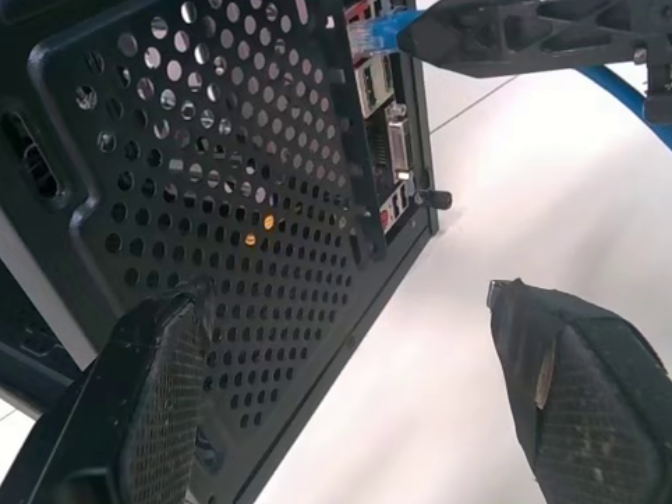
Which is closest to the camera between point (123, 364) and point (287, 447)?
point (123, 364)
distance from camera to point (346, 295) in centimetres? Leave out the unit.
23.1
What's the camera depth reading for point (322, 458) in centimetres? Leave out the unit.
21.0
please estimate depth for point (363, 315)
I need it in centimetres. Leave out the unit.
24.9
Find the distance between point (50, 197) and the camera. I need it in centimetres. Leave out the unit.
11.2
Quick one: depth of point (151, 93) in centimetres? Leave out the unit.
12.8
